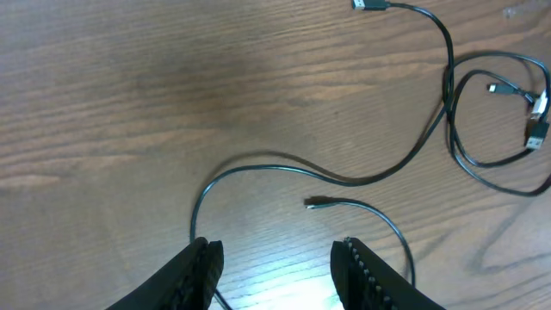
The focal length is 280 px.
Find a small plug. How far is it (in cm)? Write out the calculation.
Position in the image: (536, 128)
Opposite edges: (533, 149), (538, 121)
Size in the image = √((538 − 533)² + (149 − 121)²) = 28 px
Real size ≈ 3.4 cm
Distance from the camera = focal length × real size / size in the image = 280 × 3.4 / 28 = 34.0 cm
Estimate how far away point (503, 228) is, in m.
0.313
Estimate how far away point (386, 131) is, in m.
0.314
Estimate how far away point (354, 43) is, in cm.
32.6
